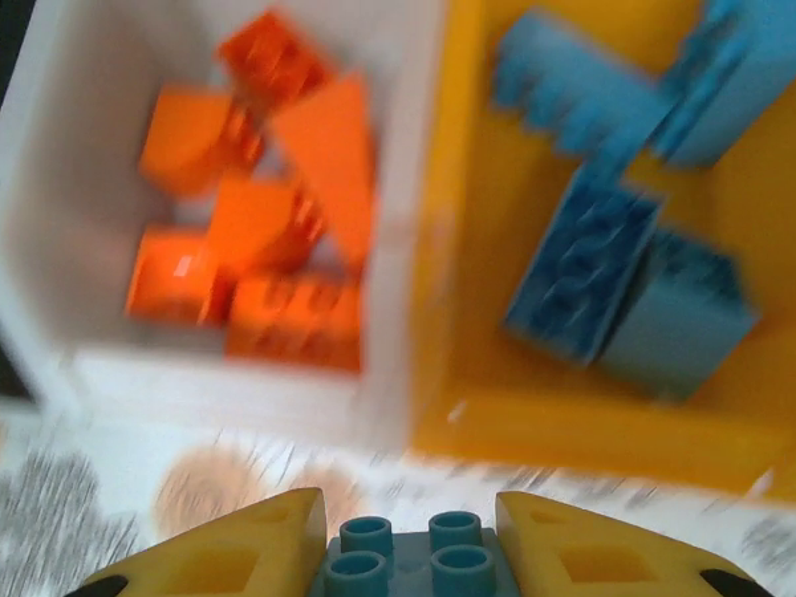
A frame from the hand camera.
<question>Moving a pointer rightward across the image, is the orange bricks seen at [256, 226] reached after the brick seen at [414, 587]?</question>
<answer>No.</answer>
<question>For an observer way out past the blue bricks seen at [614, 272] and the brick seen at [414, 587], facing the camera, which would be the background object, the blue bricks seen at [614, 272] or the brick seen at [414, 587]?</question>
<answer>The brick.</answer>
<question>With x growing to the right, is centre_x minus the orange bricks seen at [256, 226]'s x less than zero?</question>
<answer>No.</answer>
<question>If I put my fingers on the left side of the brick seen at [414, 587], from the camera's view, are they between the brick seen at [414, 587] and the blue bricks seen at [614, 272]?</question>
<answer>No.</answer>
<question>In a depth map where nearer surfaces are rendered brighter, which of the brick seen at [414, 587] or the orange bricks seen at [256, 226] would appear brighter?</question>
<answer>The brick.</answer>
